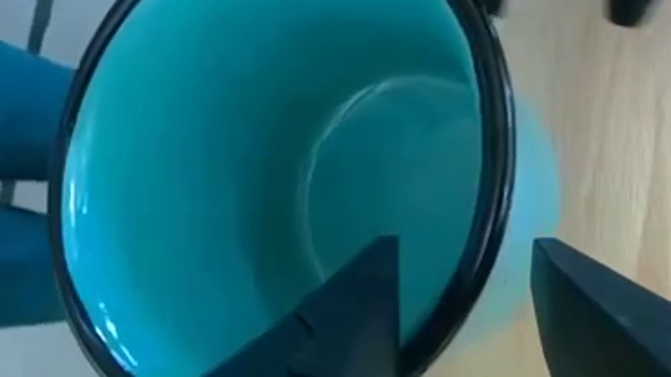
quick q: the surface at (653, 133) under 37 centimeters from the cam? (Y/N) Y
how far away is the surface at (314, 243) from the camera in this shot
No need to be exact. It's roughly 17 centimeters from the lens.
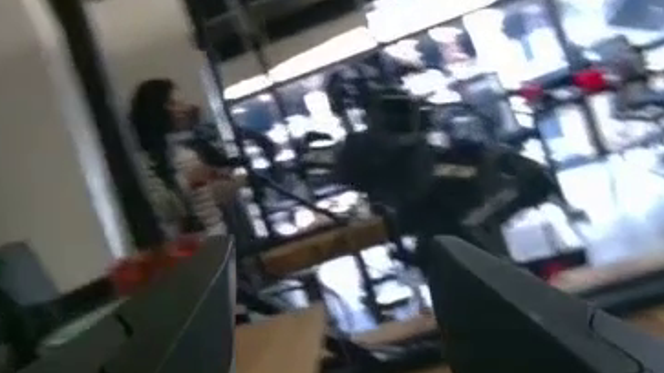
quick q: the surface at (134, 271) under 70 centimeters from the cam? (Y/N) Y
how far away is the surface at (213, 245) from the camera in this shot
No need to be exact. It's roughly 9 centimeters from the lens.
